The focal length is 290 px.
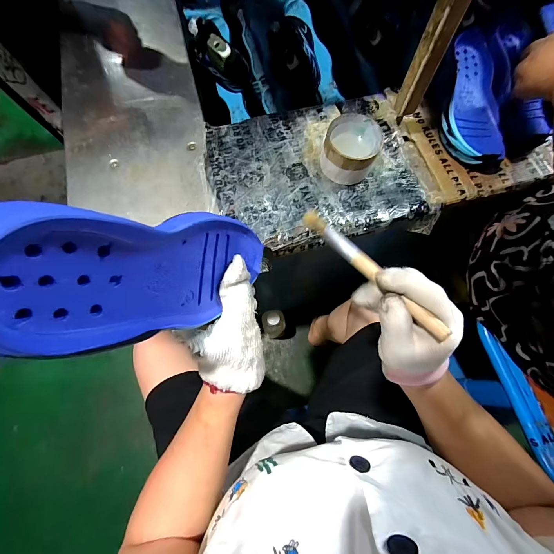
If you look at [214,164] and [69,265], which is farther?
[214,164]

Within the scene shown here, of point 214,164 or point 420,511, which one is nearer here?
point 420,511

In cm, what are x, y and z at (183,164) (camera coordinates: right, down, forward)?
(-14.8, -17.8, 45.8)

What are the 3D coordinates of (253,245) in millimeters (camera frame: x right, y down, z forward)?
(-22, -30, 270)

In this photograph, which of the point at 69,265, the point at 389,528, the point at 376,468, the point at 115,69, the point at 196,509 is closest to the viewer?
the point at 69,265

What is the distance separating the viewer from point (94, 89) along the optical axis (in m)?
0.50

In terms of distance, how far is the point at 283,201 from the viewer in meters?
0.43

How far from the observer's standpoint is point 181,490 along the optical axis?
0.27m

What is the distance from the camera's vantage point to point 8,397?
94.7cm

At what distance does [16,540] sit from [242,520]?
115.2cm

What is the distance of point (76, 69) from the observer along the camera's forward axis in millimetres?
507

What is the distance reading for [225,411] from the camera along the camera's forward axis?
0.28 m

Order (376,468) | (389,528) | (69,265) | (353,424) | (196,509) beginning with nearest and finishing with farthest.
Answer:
(69,265) < (389,528) < (376,468) < (196,509) < (353,424)

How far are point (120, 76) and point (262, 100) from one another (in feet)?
1.25

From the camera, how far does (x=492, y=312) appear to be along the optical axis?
466mm

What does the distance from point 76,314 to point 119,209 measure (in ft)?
1.11

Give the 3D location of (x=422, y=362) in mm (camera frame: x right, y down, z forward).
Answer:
(121, 71, 240)

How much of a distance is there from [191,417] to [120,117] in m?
0.48

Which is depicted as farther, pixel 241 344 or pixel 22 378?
pixel 22 378

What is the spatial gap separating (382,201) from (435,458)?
31.9 centimetres

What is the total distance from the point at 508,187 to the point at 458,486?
16.18 inches

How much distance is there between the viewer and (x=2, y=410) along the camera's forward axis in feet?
3.05

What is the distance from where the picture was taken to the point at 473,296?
500 mm
